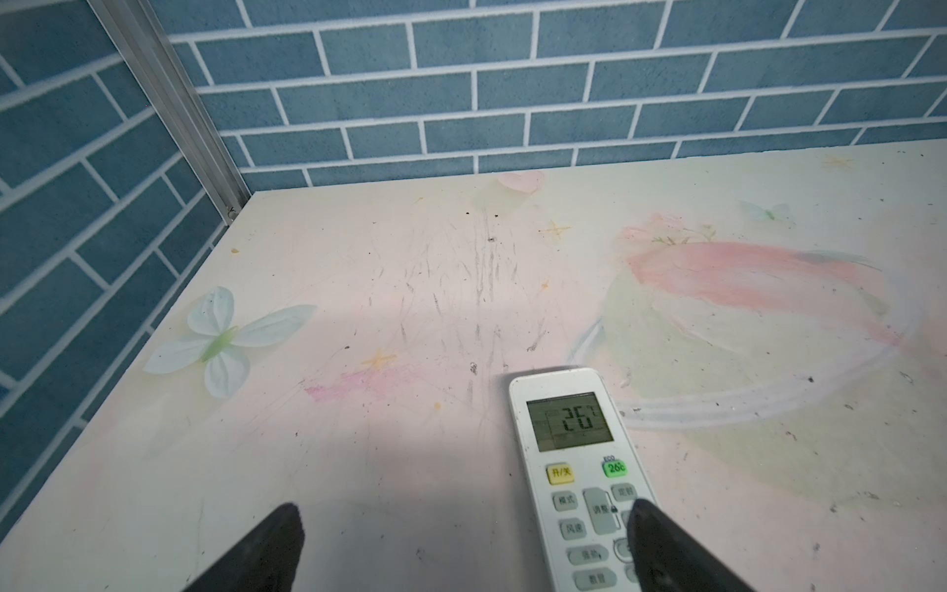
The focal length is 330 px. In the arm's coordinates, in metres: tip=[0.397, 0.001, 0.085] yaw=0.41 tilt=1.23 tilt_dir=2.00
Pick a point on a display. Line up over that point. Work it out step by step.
Display: pixel (567, 420)
Going straight down, the gripper lands at: (466, 570)
Gap right in the image ≈ 0.055 m
Gap up in the image ≈ 0.058 m
Image right, in the arm's axes = (cos(yaw), sin(yaw)) = (cos(0.41), sin(0.41)) = (0.917, 0.399)
Image up, in the arm's axes = (-sin(yaw), cos(yaw)) = (-0.399, 0.917)
Move = gap right × image right + gap up × image up = 0.055 × (0.917, 0.399) + 0.058 × (-0.399, 0.917) = (0.027, 0.075) m
New position = tip + move = (0.397, 0.001) + (0.027, 0.075) = (0.424, 0.076) m
Length of the move = √(0.027² + 0.075²) = 0.080 m
Lined up before moving (within 0.02 m)? 0.080 ≥ 0.02, so no
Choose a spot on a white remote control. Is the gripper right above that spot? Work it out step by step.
White remote control: pixel (587, 475)
Going straight down, the gripper lands at: (466, 570)
Gap right in the image ≈ 0.058 m
Gap up in the image ≈ 0.031 m
Image right, in the arm's axes = (cos(yaw), sin(yaw)) = (cos(0.41), sin(0.41)) = (0.917, 0.399)
Image up, in the arm's axes = (-sin(yaw), cos(yaw)) = (-0.399, 0.917)
Move = gap right × image right + gap up × image up = 0.058 × (0.917, 0.399) + 0.031 × (-0.399, 0.917) = (0.041, 0.052) m
New position = tip + move = (0.397, 0.001) + (0.041, 0.052) = (0.438, 0.053) m
Length of the move = √(0.041² + 0.052²) = 0.066 m
Lined up (within 0.02 m)? 0.066 ≥ 0.02, so no
